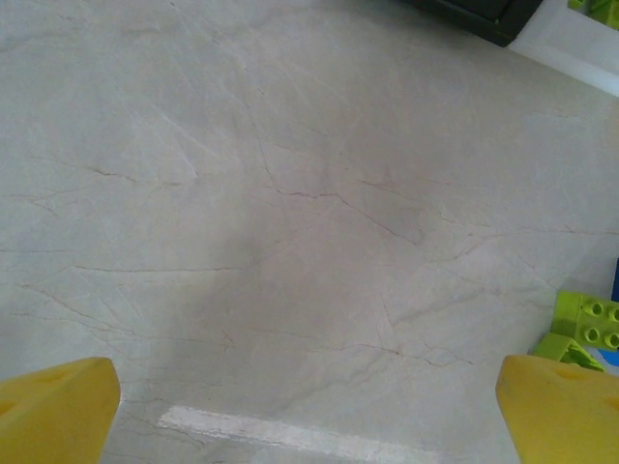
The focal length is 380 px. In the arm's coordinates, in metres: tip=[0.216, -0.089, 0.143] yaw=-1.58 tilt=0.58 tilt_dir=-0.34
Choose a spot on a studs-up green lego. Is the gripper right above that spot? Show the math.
Studs-up green lego: at (585, 318)
Going straight down, the gripper lands at: (259, 315)
Error right in the image: about 0.198 m
Error up in the image: about -0.006 m
Image right, in the arm's axes = (cos(yaw), sin(yaw)) = (cos(-1.58), sin(-1.58)) = (-0.009, -1.000)
Image up, in the arm's axes = (-sin(yaw), cos(yaw)) = (1.000, -0.009)
Move = error right * image right + error up * image up = 0.198 * (-0.009, -1.000) + (-0.006) * (1.000, -0.009) = (-0.008, -0.198) m
New position = tip + move = (0.216, -0.089) + (-0.008, -0.198) = (0.208, -0.287) m
Length of the move = sqrt((-0.008)^2 + (-0.198)^2) = 0.198 m
Lined up (within 0.02 m)? 0.198 >= 0.02, so no
